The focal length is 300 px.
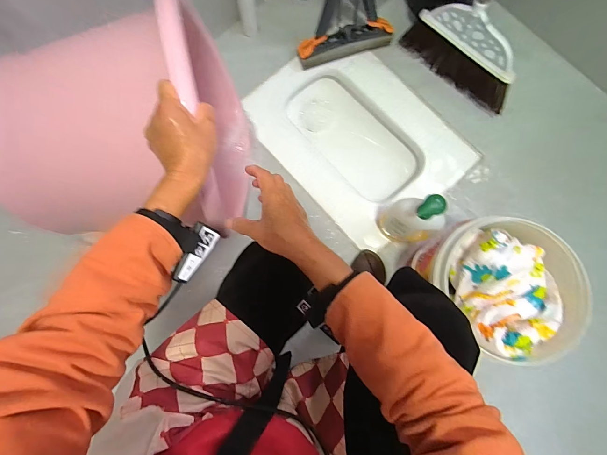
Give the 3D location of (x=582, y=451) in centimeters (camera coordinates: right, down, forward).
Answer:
(86.4, 69.6, 98.2)

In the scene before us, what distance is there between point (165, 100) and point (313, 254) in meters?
0.23

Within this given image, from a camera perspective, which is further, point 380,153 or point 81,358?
point 380,153

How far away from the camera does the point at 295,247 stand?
32.6cm

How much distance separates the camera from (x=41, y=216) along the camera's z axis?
1.963 ft

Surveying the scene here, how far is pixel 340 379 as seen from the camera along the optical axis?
405mm

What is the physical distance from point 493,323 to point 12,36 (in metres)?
1.06

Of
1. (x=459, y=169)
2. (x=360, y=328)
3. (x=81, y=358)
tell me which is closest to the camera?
(x=81, y=358)

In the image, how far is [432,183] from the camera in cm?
91.0

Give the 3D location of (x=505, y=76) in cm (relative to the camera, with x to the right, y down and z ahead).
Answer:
(53.5, -40.1, 81.9)

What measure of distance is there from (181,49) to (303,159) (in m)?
0.60

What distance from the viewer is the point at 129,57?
668 millimetres

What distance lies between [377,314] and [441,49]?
0.92 meters

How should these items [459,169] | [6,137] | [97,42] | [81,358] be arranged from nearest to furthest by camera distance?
[81,358]
[6,137]
[97,42]
[459,169]

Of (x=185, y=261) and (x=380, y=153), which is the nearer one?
(x=185, y=261)

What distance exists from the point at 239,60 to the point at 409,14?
0.55 meters

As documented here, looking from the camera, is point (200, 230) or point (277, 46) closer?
point (200, 230)

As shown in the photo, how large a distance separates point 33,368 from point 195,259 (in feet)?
0.52

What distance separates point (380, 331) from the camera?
0.29m

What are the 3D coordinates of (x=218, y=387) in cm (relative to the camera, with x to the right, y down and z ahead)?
(-10.6, 20.0, 37.9)

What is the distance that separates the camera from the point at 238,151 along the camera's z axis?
814 millimetres

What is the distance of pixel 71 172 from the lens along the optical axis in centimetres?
63.4

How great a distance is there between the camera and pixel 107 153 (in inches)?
27.07
